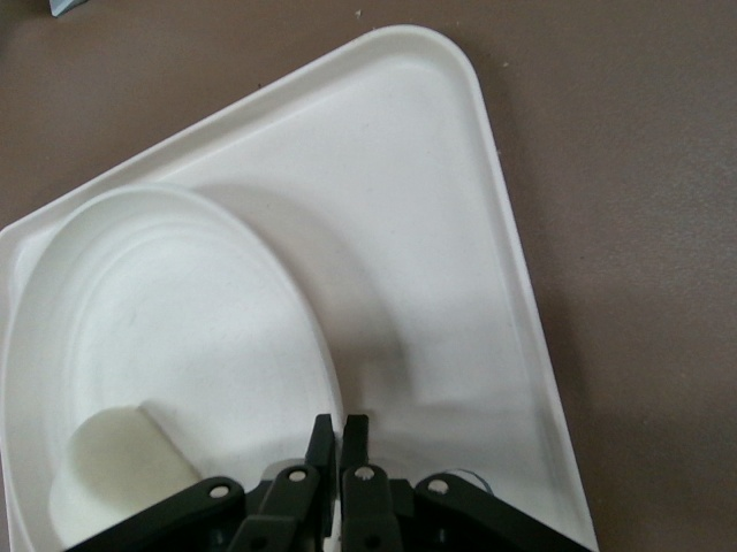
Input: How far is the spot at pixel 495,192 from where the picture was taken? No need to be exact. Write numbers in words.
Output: one hundred forty-five millimetres
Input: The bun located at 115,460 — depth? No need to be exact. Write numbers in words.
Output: one hundred eighty-eight millimetres
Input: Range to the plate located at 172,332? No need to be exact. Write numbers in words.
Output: two hundred one millimetres
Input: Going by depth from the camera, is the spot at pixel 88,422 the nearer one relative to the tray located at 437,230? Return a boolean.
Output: false
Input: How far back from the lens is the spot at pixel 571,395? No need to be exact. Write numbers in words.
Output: one hundred forty-four millimetres
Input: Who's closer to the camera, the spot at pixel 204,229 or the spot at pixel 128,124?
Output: the spot at pixel 204,229
